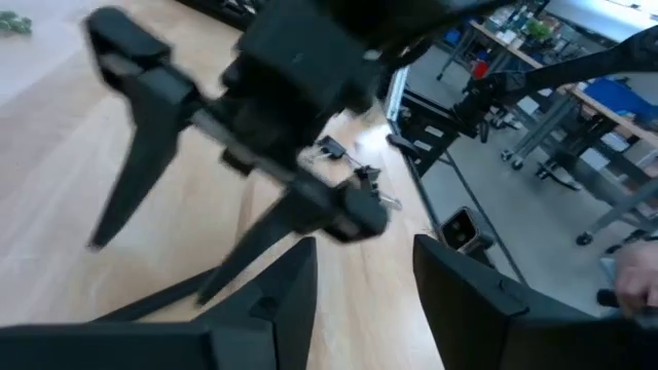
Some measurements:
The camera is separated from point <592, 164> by 3.48 m.
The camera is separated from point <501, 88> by 0.69 m.
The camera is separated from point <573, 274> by 2.51 m.
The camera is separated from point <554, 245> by 2.77 m.
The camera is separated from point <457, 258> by 0.09 m.
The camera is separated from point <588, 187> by 3.28 m.
